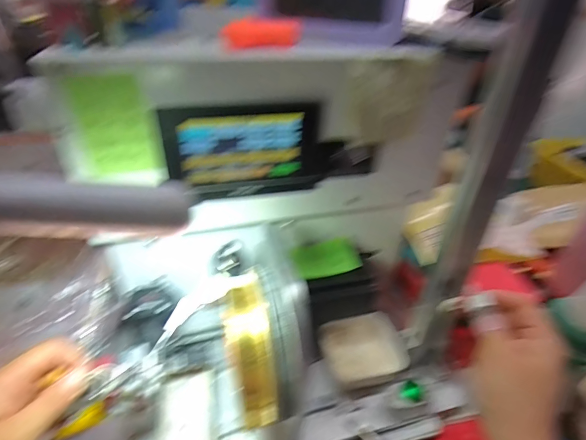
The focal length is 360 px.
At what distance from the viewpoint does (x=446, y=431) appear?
1.253 ft

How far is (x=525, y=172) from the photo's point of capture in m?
0.882

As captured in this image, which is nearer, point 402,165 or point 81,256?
point 402,165

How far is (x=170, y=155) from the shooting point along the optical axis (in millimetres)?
297

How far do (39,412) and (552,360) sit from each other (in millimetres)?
376

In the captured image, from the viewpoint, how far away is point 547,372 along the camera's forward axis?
0.898 feet

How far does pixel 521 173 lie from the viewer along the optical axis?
0.885 m

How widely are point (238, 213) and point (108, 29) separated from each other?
18.2 centimetres

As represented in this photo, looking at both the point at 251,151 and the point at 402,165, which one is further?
the point at 402,165

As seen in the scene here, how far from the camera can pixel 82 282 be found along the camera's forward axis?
0.407 metres

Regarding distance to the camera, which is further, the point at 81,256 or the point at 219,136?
the point at 81,256

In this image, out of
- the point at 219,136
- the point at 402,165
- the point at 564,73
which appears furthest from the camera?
the point at 564,73

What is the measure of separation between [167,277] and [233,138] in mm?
202

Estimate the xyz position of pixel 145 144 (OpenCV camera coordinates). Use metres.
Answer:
(-0.117, -0.060, 0.290)

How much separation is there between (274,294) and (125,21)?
0.767ft

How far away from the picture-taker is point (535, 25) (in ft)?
0.737

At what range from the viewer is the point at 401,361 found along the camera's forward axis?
401 millimetres

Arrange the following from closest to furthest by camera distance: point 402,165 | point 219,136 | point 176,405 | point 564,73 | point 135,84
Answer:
point 135,84 < point 219,136 < point 402,165 < point 176,405 < point 564,73

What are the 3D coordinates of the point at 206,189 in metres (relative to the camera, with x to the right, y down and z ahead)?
(-0.075, -0.027, 0.316)

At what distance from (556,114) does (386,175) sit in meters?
1.391

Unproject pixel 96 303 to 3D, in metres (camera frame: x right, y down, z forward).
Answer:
(-0.211, 0.089, 0.390)

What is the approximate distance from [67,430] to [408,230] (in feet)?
1.341

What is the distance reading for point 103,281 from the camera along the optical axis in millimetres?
400
